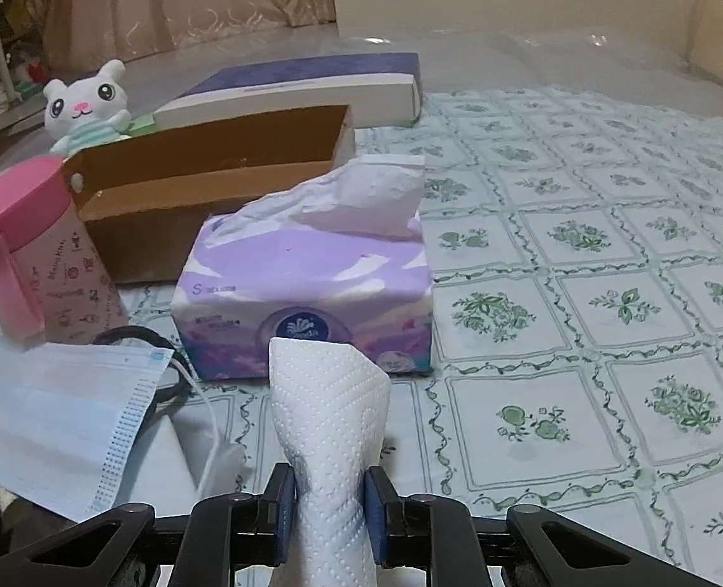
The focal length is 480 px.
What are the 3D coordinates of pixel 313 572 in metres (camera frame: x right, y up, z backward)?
(-0.012, -0.074, -0.110)

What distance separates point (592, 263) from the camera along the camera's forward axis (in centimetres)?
33.0

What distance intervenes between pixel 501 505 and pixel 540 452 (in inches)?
1.45

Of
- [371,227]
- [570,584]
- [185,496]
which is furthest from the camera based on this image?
[371,227]

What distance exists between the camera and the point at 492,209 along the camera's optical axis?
397 mm

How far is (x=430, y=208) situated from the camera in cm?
40.5

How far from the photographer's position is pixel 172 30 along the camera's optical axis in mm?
1805

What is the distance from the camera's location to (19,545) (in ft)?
0.52

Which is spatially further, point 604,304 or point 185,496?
point 604,304

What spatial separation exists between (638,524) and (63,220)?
0.36 m

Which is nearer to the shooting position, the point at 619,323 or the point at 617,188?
the point at 619,323

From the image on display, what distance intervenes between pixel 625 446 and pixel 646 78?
1037 mm

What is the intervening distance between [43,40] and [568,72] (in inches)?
88.39

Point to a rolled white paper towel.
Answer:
(327,394)

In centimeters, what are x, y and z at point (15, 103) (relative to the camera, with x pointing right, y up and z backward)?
(-132.2, 81.6, -139.9)

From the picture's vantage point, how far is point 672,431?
0.21 m

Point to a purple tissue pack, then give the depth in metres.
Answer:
(305, 280), 0.232 metres

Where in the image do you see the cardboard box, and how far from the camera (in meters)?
(203, 178), 0.503 meters

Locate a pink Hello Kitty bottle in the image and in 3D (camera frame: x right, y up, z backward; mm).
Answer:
[38,248], at (-193, 34, -239)

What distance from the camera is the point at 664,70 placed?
1009 mm

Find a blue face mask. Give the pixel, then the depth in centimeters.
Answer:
(57, 420), 19.6 centimeters

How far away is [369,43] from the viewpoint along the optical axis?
1.14 metres
